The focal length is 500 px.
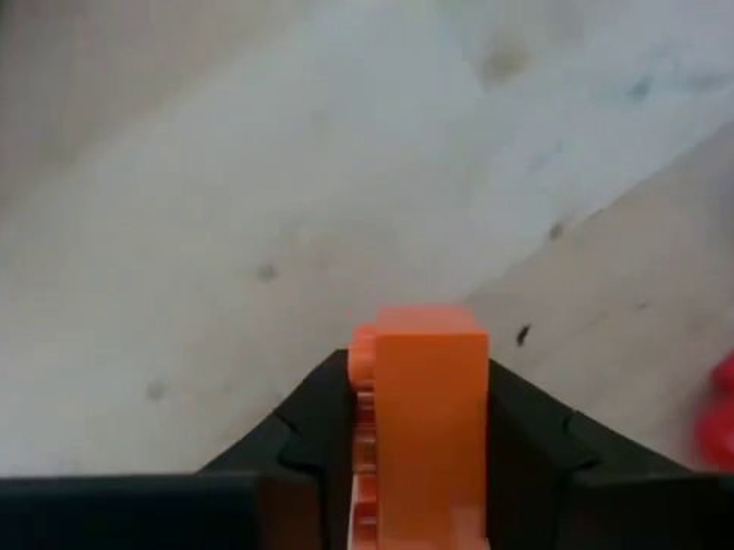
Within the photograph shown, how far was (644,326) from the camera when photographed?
144mm

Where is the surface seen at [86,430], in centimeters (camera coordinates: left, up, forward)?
(7.8, -4.3, 13.4)

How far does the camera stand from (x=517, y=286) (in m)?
0.142

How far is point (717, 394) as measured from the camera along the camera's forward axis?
14.6 cm

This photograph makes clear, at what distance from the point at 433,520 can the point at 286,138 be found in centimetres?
10.1

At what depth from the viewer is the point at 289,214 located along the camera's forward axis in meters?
0.137

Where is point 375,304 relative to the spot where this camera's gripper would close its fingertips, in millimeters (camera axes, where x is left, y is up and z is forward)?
(5, 12, 29)

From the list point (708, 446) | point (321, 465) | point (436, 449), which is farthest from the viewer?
point (708, 446)

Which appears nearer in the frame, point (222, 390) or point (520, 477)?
point (520, 477)

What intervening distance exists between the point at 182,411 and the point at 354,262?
0.063m

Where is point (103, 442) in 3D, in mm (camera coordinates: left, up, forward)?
(73, -46, 134)

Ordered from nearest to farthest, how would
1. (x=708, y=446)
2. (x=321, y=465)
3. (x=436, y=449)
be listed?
1. (x=321, y=465)
2. (x=436, y=449)
3. (x=708, y=446)

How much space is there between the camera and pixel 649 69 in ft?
0.469

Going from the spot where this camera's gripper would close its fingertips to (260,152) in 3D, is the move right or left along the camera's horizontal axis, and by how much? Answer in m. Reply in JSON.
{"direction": "left", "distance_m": 0.037}

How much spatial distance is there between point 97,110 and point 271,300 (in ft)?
0.230

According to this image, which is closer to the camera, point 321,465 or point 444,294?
point 321,465

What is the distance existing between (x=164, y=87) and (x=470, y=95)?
8.4cm

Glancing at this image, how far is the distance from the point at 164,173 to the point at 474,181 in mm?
86

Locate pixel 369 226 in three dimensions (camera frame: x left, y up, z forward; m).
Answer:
(-0.001, 0.013, 0.138)

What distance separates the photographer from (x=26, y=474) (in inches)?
5.23

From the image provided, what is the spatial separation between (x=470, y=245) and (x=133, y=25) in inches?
4.34

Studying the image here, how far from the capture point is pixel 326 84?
13.7 cm

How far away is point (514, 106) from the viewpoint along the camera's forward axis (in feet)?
0.461

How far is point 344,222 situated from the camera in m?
0.138

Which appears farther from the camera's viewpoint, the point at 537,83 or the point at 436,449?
the point at 537,83

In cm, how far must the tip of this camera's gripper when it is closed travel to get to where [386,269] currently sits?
3.6

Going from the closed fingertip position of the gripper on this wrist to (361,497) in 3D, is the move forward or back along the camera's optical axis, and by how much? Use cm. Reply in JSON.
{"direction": "back", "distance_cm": 2.2}
